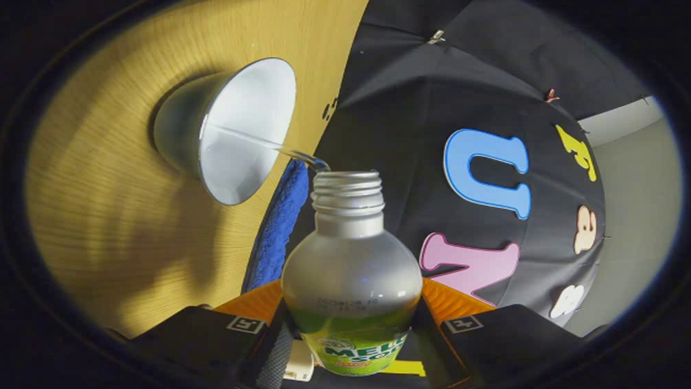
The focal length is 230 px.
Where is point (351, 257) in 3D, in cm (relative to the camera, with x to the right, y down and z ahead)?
(0.2, 2.7, 8.5)

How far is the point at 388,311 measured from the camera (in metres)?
0.080

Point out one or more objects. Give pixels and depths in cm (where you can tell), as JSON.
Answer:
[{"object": "bottle", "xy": [352, 284], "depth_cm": 8.0}, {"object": "teacup", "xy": [241, 135]}]

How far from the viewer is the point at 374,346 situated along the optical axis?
0.279 ft

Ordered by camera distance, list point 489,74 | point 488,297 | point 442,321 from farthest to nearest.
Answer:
point 489,74
point 488,297
point 442,321

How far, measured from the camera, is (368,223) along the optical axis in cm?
8.9

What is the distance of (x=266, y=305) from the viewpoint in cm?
9.2

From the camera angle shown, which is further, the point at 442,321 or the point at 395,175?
the point at 395,175

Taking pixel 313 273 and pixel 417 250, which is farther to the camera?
pixel 417 250

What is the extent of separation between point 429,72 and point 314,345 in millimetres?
875

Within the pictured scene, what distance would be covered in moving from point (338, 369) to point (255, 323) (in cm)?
7.3

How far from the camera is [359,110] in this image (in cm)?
66.9

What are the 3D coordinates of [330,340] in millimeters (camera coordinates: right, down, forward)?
(-7, 76, 84)

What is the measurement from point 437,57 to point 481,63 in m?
0.176

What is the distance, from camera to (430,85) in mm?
675

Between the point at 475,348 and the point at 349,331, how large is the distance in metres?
0.053

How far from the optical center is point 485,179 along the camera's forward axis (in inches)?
23.68

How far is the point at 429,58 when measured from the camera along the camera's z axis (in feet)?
2.113
